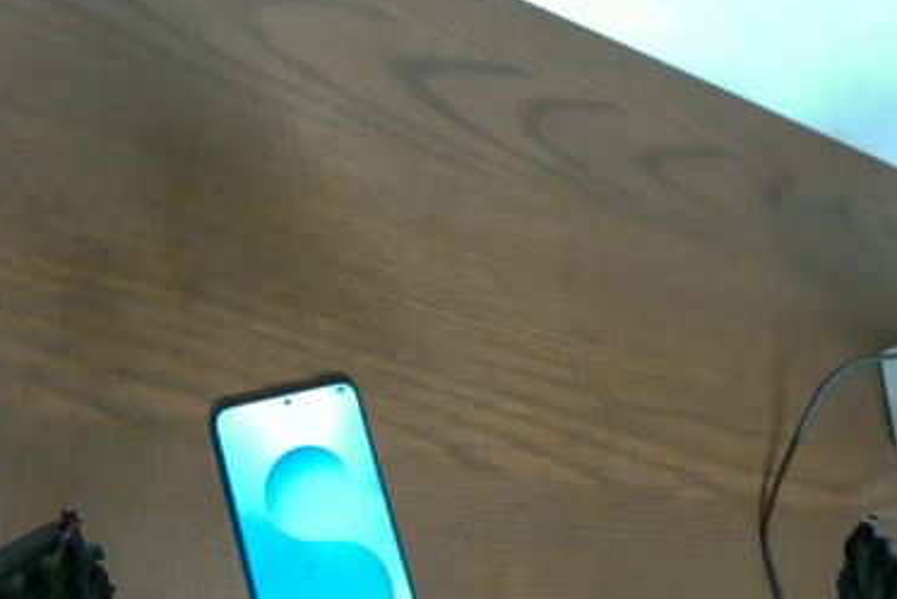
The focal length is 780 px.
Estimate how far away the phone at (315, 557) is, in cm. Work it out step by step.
Physical span ~ 7.4 cm
Endpoints: (246, 575), (397, 537)
Span in the image = sqrt((397 - 246)**2 + (575 - 537)**2) = 156 px
Depth = focal length * physical span / span in the image = 780 * 7.4 / 156 = 37.0 cm
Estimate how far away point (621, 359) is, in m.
0.514
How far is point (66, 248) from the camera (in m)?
0.366
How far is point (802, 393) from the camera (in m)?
0.592
